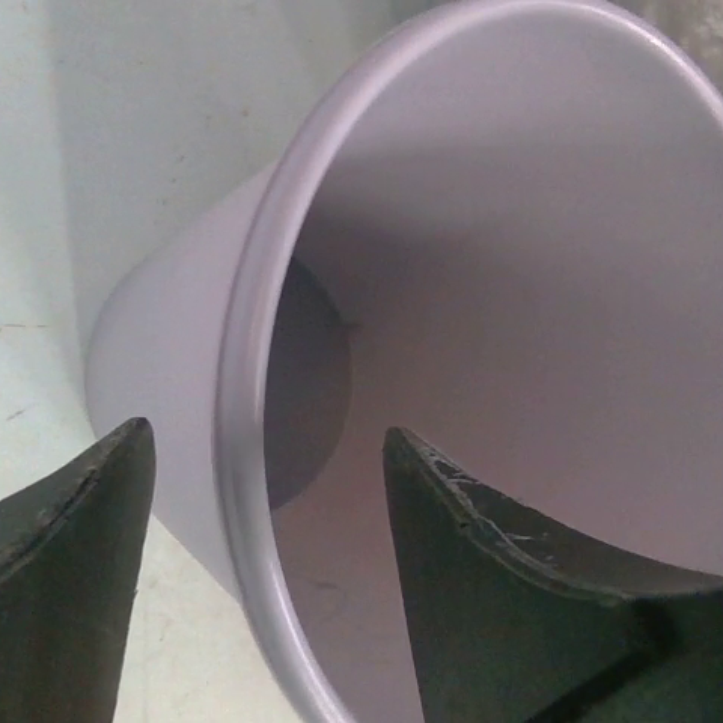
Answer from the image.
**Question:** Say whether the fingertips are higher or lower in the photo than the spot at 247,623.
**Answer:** Higher

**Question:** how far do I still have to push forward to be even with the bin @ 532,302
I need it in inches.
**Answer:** 5.8in

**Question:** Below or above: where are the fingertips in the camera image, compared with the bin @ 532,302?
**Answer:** Below

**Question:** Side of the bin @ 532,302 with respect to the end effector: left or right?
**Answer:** Right

